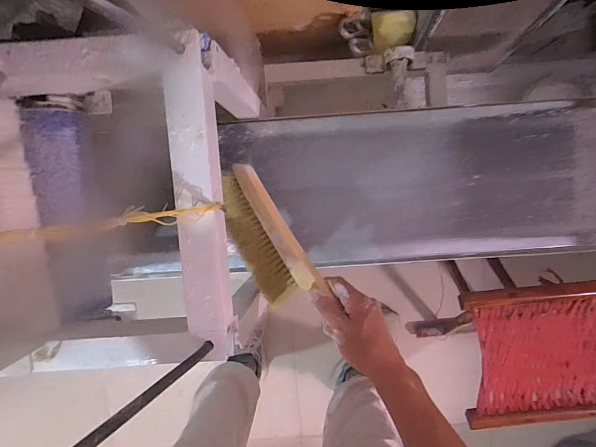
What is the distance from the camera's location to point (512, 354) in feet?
2.008

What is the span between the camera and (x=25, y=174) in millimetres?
385

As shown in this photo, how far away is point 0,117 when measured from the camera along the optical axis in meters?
0.365

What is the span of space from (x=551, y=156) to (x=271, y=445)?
111.3 cm

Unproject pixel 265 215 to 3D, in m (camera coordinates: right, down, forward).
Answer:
(-0.045, -0.012, 0.499)

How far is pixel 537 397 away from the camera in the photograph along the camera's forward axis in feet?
2.035

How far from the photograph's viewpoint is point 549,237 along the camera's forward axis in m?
0.589

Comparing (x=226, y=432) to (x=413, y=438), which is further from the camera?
(x=226, y=432)

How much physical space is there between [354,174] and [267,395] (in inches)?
32.19

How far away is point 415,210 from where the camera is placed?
619mm

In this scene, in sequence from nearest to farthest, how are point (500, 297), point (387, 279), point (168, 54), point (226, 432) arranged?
point (168, 54) < point (500, 297) < point (226, 432) < point (387, 279)

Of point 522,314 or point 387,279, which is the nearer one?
point 522,314

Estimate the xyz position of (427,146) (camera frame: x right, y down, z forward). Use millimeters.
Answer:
(240, -142, 610)

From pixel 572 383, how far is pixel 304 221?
60.9cm

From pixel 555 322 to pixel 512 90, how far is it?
698 mm

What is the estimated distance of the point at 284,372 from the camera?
110.8 centimetres

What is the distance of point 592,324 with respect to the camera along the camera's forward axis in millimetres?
584

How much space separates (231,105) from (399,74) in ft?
1.365

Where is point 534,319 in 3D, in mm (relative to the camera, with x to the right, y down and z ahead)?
(443, 180, 599)

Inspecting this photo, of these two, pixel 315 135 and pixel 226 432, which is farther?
pixel 226 432

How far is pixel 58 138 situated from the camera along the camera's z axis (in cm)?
43.0

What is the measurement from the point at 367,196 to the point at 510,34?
512 mm

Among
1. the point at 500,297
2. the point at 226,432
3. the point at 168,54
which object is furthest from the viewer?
the point at 226,432
